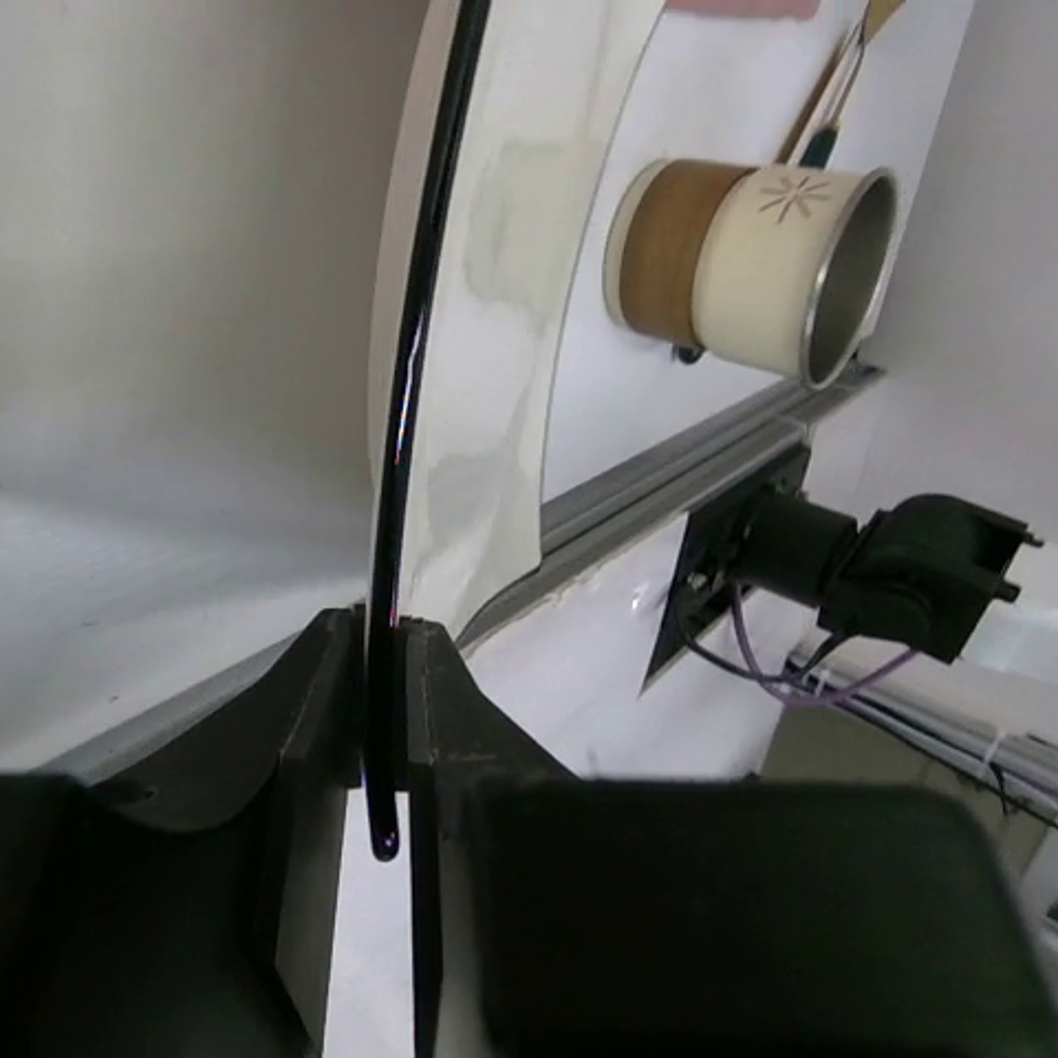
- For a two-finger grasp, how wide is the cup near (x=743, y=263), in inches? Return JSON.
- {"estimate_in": 2.6}
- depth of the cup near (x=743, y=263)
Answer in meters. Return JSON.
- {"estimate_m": 0.295}
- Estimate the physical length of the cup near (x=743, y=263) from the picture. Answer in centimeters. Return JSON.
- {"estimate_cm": 10.7}
